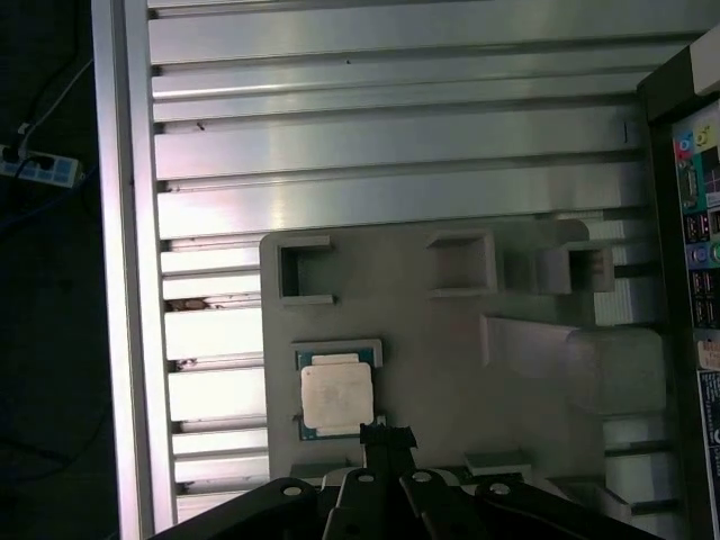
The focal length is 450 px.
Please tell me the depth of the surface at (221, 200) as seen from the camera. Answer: 29.4 centimeters
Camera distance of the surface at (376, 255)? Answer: 29.0 centimeters
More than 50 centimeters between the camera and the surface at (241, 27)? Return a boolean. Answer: false
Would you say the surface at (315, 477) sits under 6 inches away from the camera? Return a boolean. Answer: false
